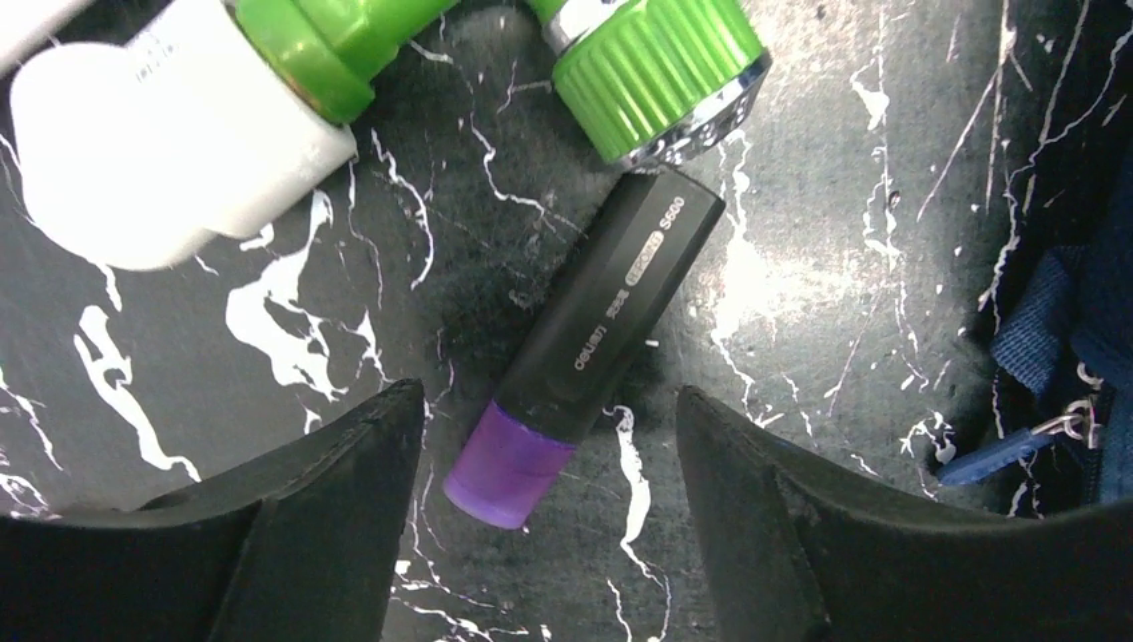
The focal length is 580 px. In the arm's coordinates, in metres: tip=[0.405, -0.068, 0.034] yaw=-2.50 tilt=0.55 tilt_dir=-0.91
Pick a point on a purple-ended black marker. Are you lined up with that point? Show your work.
Purple-ended black marker: at (601, 314)
Spot straight below the gripper: (547, 395)
Gap right in the image ~ 0.013 m
Gap up in the image ~ 0.023 m
Image right, in the arm's axes = (cos(yaw), sin(yaw)) = (cos(-2.50), sin(-2.50)) = (-0.801, -0.598)
Image up, in the arm's axes = (-sin(yaw), cos(yaw)) = (0.598, -0.801)
Move = gap right * image right + gap up * image up = 0.013 * (-0.801, -0.598) + 0.023 * (0.598, -0.801) = (0.003, -0.026) m
Goal = tip + move = (0.405, -0.068) + (0.003, -0.026) = (0.408, -0.094) m
Distance to move = sqrt(0.003**2 + (-0.026)**2) = 0.026 m
Lined up (within 0.02 m)? 0.026 >= 0.02, so no
